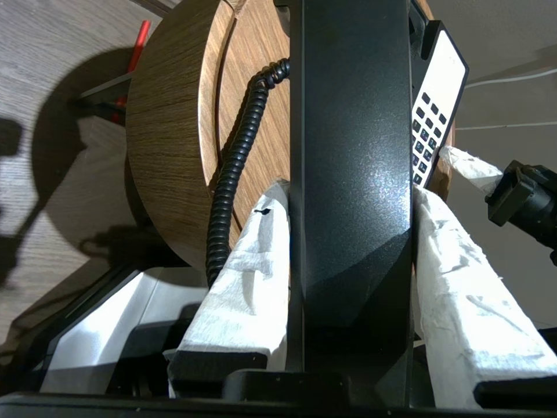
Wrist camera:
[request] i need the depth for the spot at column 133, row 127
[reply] Its depth is about 35.9 centimetres.
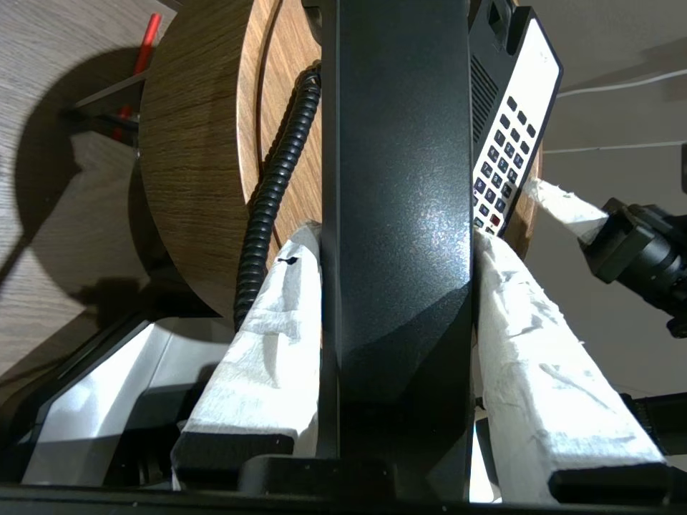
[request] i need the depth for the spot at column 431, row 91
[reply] Its depth is about 9.9 centimetres.
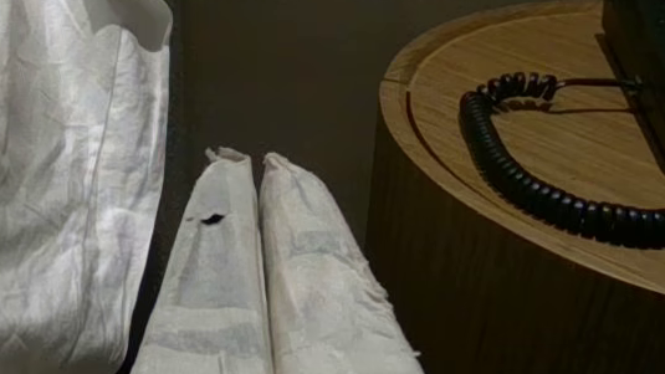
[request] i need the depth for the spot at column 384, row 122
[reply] Its depth is about 48.6 centimetres.
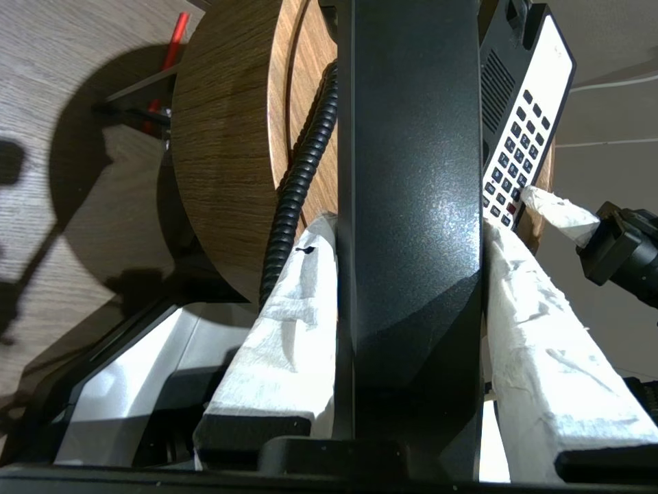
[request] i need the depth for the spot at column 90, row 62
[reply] Its depth is about 72.8 centimetres.
